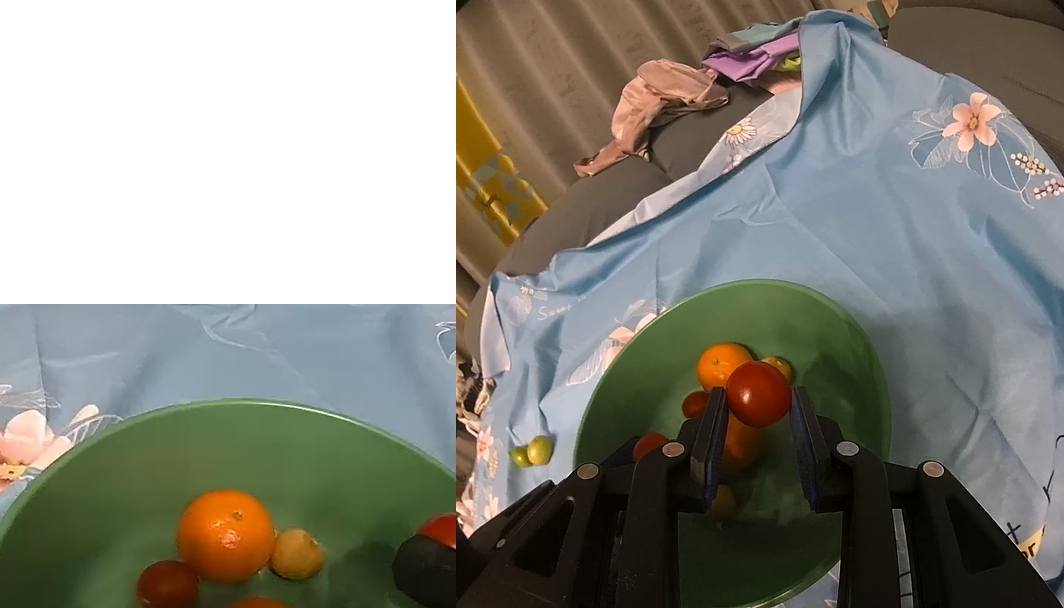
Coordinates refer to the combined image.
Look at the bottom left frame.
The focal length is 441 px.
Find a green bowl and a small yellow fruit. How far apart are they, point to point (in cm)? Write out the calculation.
Green bowl: at (48, 554), depth ≈ 15.7 cm
Small yellow fruit: at (296, 554), depth ≈ 21.7 cm
Offset in the image plane ≈ 10.1 cm
Depth offset = 21.7 - 15.7 = 6.0 cm
Total distance = √(offset in the image plane² + depth offset²) = √(10.1² + 6.0²) = 11.7 cm
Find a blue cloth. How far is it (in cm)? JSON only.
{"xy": [248, 325], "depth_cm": 39.9}
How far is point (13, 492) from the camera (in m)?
0.19
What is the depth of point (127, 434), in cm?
17.3
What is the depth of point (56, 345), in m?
0.33
